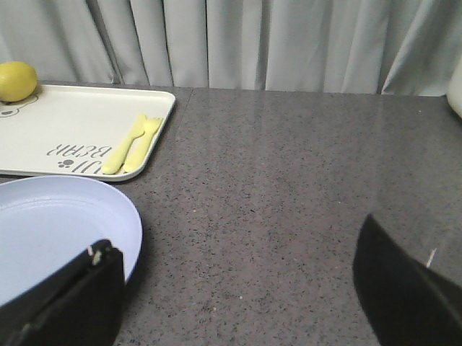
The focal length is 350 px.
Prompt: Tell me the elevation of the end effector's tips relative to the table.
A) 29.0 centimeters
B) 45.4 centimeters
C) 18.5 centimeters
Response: C)

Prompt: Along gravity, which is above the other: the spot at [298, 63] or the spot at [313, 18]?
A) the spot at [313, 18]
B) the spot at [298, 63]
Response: A)

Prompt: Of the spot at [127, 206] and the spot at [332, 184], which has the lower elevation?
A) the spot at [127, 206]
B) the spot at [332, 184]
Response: B)

